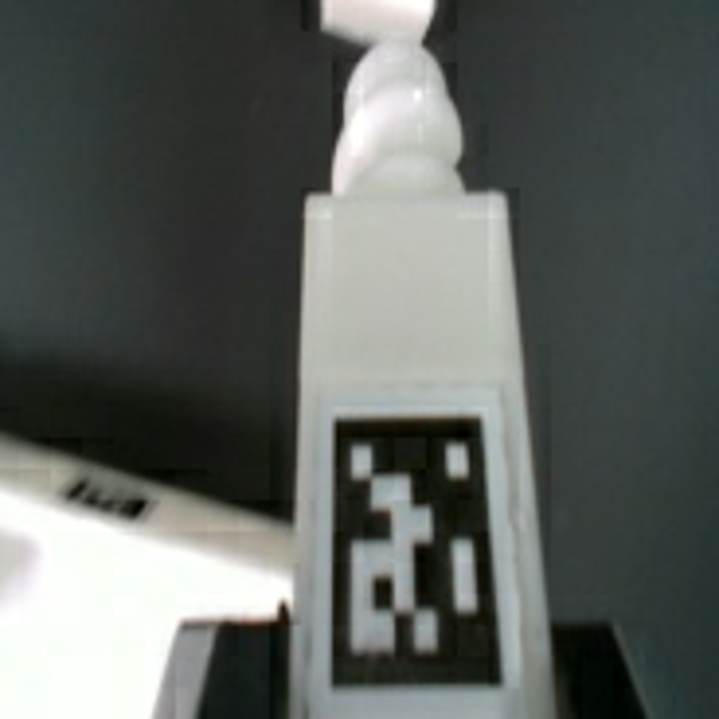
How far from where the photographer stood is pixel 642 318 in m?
0.205

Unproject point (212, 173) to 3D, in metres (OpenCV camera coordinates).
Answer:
(-0.046, -0.033, 0.195)

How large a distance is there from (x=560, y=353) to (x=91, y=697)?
0.162m

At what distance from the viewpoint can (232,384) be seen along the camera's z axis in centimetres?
19.8

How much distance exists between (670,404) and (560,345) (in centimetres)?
3.9

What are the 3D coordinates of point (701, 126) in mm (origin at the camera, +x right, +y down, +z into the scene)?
(114, -44, 204)

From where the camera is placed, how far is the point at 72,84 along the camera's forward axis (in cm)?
19.2

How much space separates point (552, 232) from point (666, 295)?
4.1 cm

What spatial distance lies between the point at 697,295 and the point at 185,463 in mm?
172

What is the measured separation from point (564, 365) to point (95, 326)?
0.151m

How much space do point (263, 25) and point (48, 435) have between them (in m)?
0.098

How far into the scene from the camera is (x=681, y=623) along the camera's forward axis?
0.689 feet

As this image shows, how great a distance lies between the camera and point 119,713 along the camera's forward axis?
19.7cm

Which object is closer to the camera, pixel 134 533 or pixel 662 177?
pixel 134 533

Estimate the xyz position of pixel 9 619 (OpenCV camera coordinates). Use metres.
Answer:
(-0.108, 0.045, 0.194)

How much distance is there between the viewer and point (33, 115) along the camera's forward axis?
0.627ft

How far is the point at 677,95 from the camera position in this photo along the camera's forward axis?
203 mm

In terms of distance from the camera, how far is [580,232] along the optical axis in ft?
0.665

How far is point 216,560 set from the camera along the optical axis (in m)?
0.177

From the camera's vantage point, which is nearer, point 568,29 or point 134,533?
point 134,533

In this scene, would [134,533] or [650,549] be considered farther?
[650,549]
